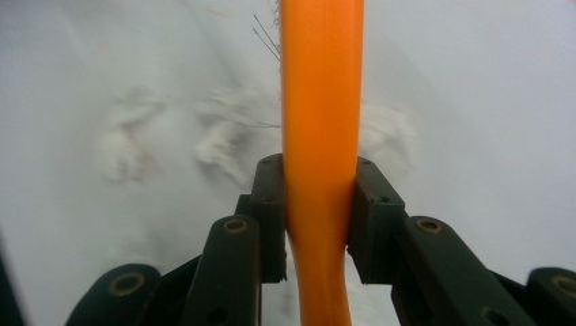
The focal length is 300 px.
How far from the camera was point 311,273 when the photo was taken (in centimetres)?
9.3

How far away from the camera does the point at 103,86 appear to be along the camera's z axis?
0.236 metres

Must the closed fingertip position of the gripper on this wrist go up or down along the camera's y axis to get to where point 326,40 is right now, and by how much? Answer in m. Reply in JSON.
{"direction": "up", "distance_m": 0.039}

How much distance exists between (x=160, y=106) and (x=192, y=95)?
2.6 centimetres

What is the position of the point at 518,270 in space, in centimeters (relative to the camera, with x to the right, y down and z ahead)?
(16.0, 7.5, 20.3)

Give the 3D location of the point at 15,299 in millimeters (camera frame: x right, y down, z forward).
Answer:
(-178, 90, 193)

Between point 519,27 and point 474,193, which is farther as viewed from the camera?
point 519,27

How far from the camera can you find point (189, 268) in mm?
68

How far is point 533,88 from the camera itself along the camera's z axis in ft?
0.787

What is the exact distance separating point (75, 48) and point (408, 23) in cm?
28.4

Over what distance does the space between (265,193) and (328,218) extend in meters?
0.021

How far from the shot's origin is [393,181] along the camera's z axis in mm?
218

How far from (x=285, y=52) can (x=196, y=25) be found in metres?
0.209

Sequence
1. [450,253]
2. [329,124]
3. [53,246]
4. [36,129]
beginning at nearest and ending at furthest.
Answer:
1. [450,253]
2. [329,124]
3. [53,246]
4. [36,129]

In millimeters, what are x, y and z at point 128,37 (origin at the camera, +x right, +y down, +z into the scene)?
(-135, -107, 249)

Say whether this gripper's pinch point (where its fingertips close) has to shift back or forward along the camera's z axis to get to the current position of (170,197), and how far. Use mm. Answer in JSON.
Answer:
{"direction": "forward", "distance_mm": 100}

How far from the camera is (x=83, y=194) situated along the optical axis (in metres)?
0.212

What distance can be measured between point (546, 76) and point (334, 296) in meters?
0.274

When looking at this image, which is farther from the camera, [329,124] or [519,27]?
[519,27]

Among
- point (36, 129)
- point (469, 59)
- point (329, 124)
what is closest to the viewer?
point (329, 124)

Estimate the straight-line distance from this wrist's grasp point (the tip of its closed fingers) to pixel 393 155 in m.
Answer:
0.132

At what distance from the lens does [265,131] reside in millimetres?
225

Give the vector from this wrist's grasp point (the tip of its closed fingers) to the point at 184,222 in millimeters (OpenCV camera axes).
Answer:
(-82, 35, 96)

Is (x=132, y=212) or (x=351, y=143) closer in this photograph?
(x=351, y=143)

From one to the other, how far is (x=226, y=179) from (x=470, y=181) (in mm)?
181

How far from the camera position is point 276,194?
0.264ft

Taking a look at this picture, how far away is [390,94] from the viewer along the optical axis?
9.32 inches
